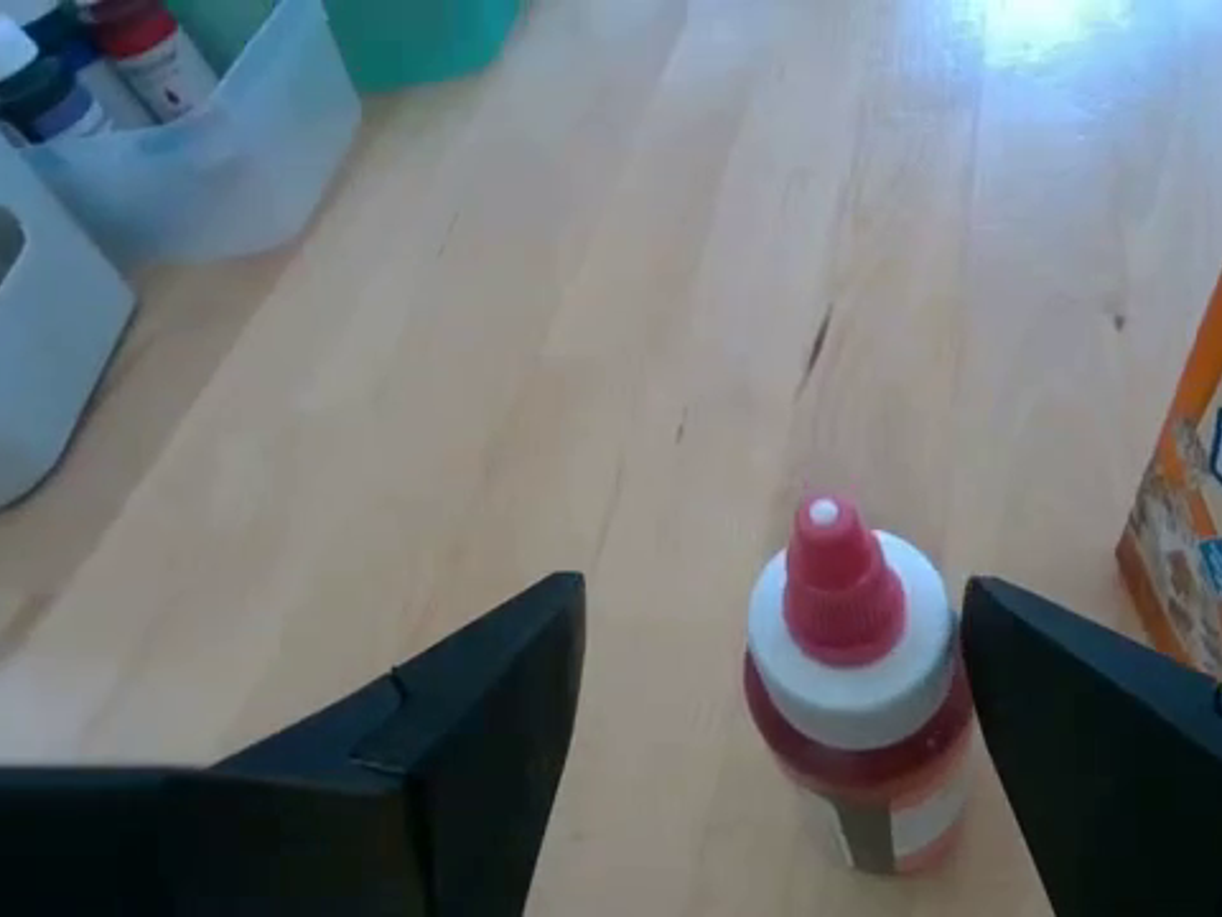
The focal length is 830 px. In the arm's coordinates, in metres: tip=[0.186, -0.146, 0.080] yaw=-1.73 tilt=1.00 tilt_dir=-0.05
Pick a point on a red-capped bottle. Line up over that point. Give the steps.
Red-capped bottle: pixel (856, 689)
Where the gripper would land: (771, 610)
Offset right in the image ≈ 0.010 m
Offset up in the image ≈ -0.011 m
Image right, in the arm's axes = (cos(yaw), sin(yaw)) = (cos(-1.73), sin(-1.73)) = (-0.159, -0.987)
Image up, in the arm's axes = (-sin(yaw), cos(yaw)) = (0.987, -0.159)
Move = offset right × image right + offset up × image up = 0.010 × (-0.159, -0.987) + (-0.011) × (0.987, -0.159) = (-0.012, -0.008) m
Target = tip + move = (0.186, -0.146) + (-0.012, -0.008) = (0.174, -0.154) m
Distance to move = √((-0.012)² + (-0.008)²) = 0.014 m
Lined up before moving (within 0.02 m)? 0.014 < 0.02, so yes
